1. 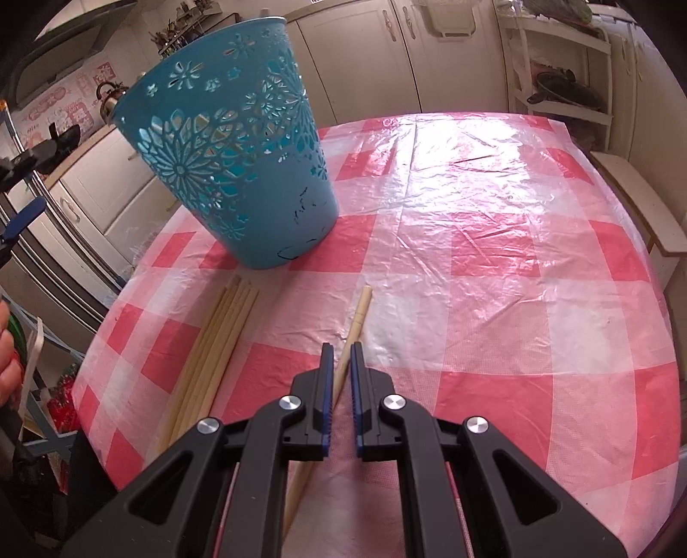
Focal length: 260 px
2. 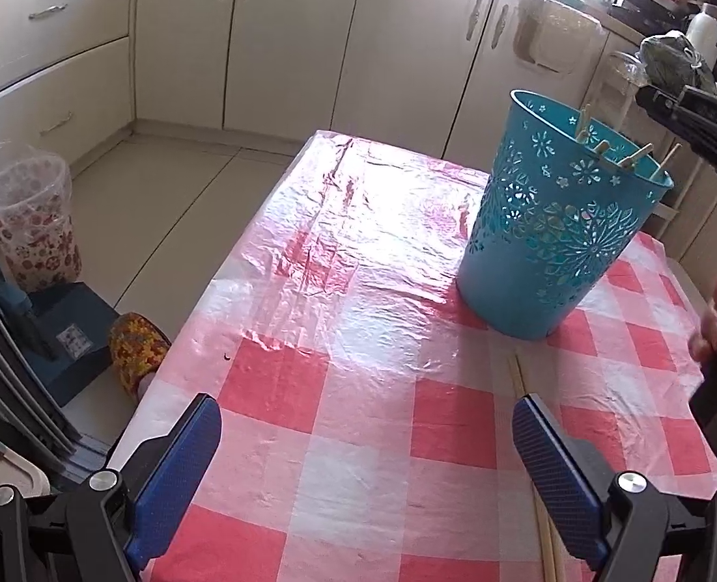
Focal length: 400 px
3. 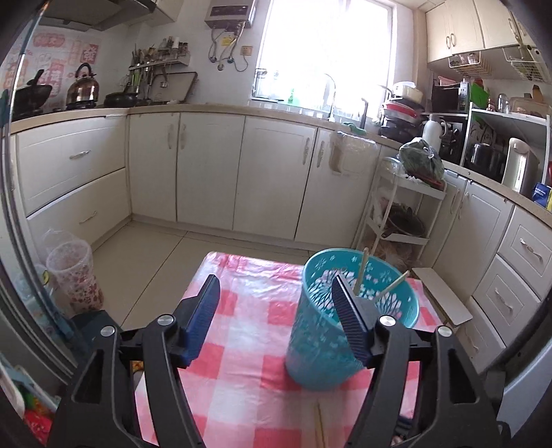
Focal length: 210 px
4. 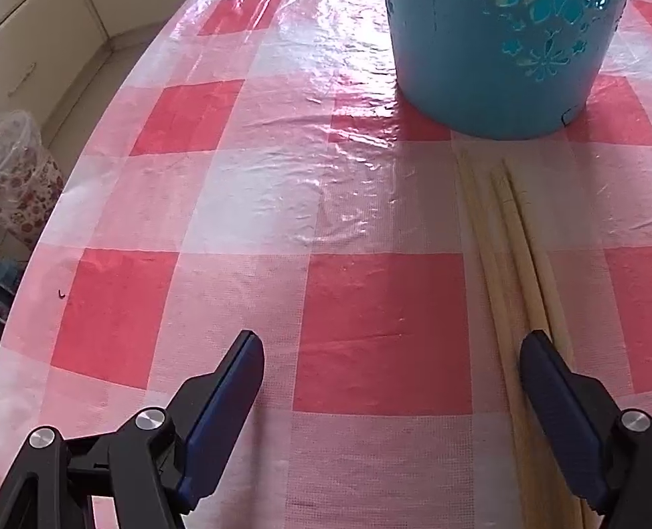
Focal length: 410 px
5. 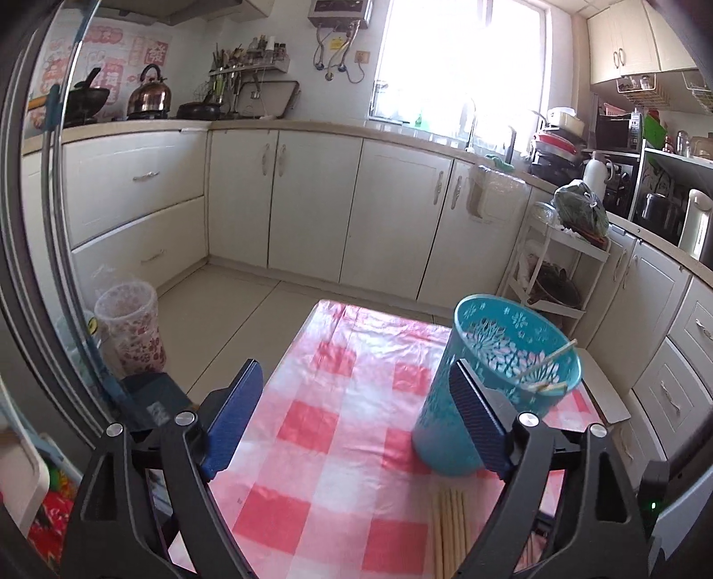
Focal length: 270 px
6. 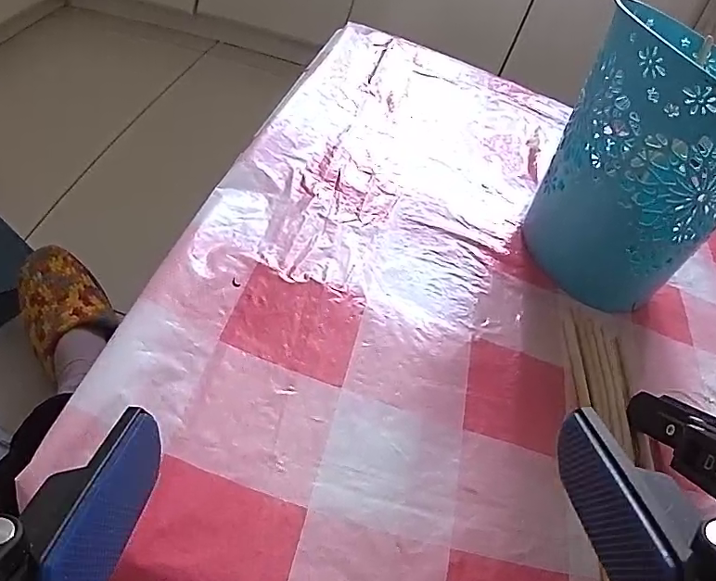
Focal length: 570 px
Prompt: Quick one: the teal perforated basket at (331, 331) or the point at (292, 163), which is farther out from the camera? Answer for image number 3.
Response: The point at (292, 163) is the farther one.

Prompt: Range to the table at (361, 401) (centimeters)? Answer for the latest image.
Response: That's 23.5 cm.

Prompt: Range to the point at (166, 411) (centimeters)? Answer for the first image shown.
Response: It's about 13.8 cm away.

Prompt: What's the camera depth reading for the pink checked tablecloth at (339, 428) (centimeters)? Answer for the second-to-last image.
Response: It's about 26.9 cm away.

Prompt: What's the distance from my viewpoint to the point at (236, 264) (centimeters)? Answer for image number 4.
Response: The point at (236, 264) sits about 15.4 cm away.

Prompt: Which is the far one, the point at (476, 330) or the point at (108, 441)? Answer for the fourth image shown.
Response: That would be the point at (476, 330).

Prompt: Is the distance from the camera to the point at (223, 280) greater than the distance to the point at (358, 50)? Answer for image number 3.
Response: No

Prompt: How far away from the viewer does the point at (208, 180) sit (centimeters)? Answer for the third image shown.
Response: 113.5 cm.

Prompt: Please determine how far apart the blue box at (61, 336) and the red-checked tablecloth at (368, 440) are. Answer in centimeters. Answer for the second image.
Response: I get 74.7 cm.

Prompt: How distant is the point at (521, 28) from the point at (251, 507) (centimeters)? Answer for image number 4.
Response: My estimate is 17.7 cm.

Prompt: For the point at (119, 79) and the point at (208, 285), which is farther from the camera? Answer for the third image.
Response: I'd go with the point at (119, 79).

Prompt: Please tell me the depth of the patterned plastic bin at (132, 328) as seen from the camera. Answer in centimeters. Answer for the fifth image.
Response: 58.1 cm, roughly.

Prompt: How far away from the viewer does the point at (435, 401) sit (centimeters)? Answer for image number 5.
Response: Somewhere near 22.5 cm.

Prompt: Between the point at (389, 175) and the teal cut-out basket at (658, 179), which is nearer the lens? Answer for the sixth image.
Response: The teal cut-out basket at (658, 179) sits closer.

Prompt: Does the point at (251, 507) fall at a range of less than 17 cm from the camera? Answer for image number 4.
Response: Yes

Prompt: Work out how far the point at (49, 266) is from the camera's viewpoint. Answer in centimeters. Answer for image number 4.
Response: I'd say 16.9 cm.

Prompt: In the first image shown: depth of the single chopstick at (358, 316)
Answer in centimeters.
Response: Roughly 14.2 cm from the viewpoint.

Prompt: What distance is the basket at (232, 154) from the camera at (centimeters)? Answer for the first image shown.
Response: Roughly 11.8 cm.

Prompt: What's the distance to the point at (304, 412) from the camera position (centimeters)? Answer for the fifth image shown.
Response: About 27.8 cm from the camera.

